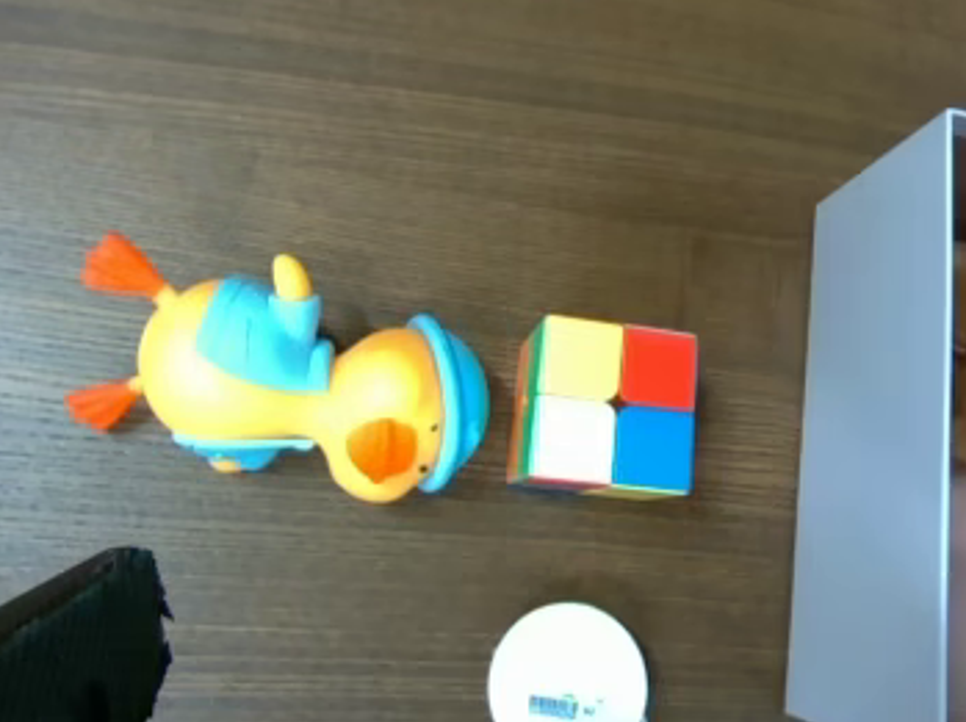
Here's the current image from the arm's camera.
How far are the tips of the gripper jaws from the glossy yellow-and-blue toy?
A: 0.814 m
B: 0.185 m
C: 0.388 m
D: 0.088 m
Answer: B
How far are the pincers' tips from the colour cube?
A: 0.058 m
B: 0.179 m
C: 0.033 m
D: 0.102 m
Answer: B
